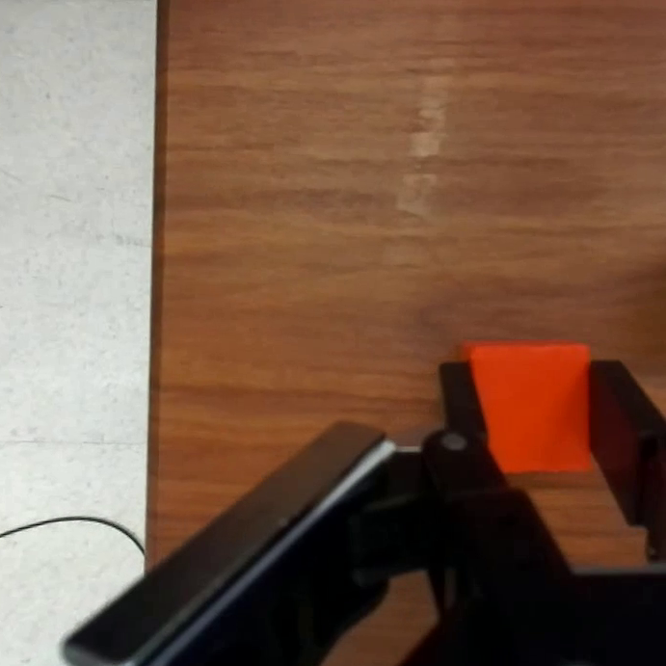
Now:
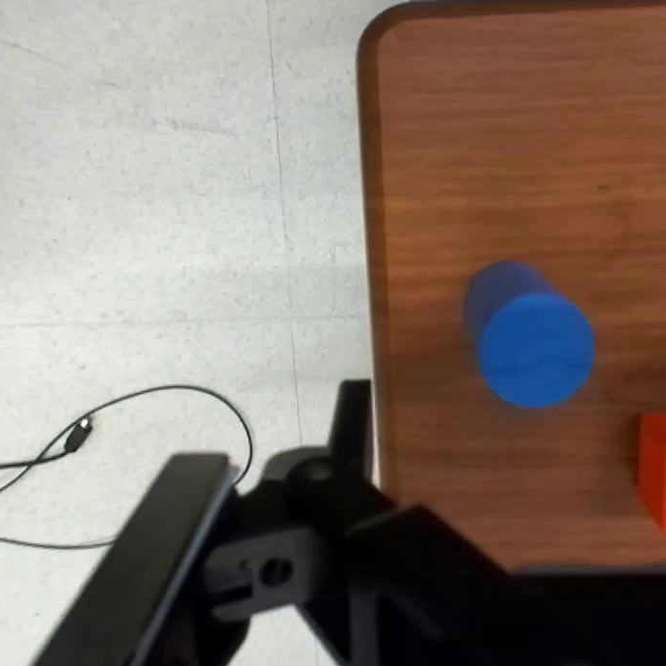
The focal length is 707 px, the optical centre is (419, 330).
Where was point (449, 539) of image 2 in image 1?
on the gripper
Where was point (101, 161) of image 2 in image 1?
[39, 272]
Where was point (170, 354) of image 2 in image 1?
[78, 479]
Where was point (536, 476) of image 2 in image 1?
hidden
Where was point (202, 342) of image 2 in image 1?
[116, 467]
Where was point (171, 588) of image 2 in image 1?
on the gripper
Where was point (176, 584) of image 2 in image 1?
on the gripper
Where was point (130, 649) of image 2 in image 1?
on the gripper
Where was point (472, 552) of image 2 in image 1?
on the gripper
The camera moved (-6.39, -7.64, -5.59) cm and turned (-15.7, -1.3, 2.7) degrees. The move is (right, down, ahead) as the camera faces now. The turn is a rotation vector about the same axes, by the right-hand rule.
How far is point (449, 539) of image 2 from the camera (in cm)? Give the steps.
Match in image 1: it moves with the camera, so can't triangulate
Estimated depth ~ 9.3 cm
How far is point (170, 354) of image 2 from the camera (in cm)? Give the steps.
Match in image 1: (78, 479)
Lens distortion: small
With the camera's turn undone = (78, 479) rotated by (15.7, 1.3, -2.7) degrees = (108, 298)
Disparity in x = 108 - 170 = -62 px
Pixels from centre = 108 - 419 = -311 px
Depth = (focal length * move right - pixels from centre * move ahead) / disparity = (707 * (-6.39) - (-311) * (-5.59)) / (-62) = (-4517.73 - 1738.49) / (-62) = -6256.22 / (-62) = 100.9 cm
